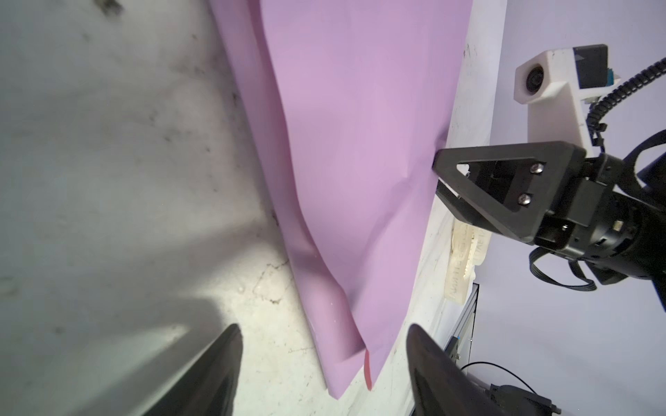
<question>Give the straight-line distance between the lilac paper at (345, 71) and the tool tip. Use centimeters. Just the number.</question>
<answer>9.8</answer>
